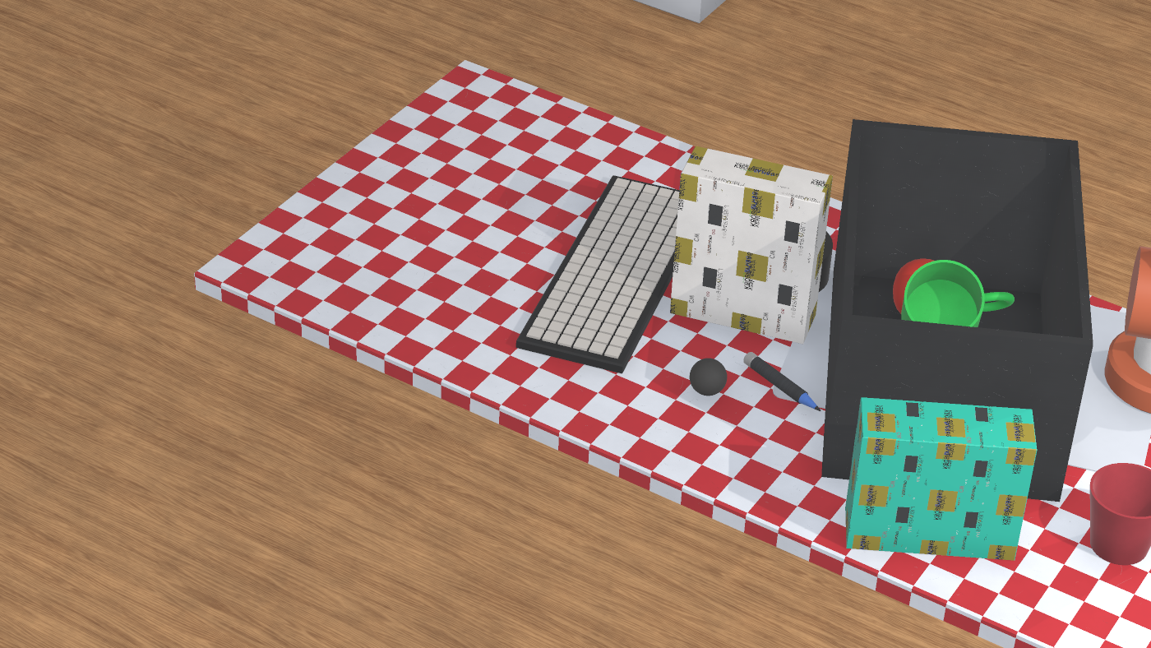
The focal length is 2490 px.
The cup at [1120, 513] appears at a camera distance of 8.8 feet.
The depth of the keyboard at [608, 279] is 9.8 feet.
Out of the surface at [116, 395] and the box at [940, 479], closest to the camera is the box at [940, 479].
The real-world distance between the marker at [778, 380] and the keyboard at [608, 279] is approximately 0.9 feet.
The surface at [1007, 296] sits 9.2 feet from the camera.
